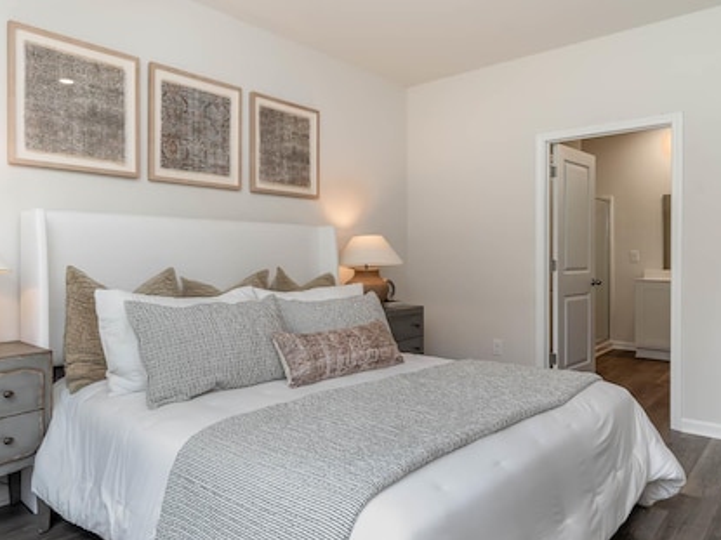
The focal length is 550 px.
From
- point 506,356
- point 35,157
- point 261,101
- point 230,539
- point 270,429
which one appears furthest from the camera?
point 506,356

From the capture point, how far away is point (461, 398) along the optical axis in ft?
6.72

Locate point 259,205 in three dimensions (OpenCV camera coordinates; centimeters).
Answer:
(-68, -43, 359)

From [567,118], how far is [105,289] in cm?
337

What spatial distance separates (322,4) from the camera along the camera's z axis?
3.23 m

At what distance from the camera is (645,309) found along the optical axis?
6108 mm

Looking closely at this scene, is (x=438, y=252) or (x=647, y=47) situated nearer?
(x=647, y=47)

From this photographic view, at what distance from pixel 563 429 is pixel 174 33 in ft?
9.14

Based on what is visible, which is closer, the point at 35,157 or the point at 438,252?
the point at 35,157

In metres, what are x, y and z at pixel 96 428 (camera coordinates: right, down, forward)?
(-0.97, 0.58, 1.93)

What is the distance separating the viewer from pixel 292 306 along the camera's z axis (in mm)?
2676

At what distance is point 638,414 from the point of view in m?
2.46

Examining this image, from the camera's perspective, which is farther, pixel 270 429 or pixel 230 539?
pixel 270 429

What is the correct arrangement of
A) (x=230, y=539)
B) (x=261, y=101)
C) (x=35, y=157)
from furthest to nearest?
(x=261, y=101), (x=35, y=157), (x=230, y=539)

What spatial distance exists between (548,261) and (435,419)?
9.36ft

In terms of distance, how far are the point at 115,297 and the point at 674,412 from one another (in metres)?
3.50

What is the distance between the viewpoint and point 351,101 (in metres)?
4.31

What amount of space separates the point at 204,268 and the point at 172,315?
2.86ft

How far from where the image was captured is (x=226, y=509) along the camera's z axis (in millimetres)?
1420

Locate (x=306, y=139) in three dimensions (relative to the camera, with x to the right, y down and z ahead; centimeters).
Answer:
(-40, -93, 389)

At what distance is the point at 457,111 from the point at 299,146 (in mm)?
1531

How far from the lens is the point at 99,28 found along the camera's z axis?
105 inches

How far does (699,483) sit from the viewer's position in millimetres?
2926
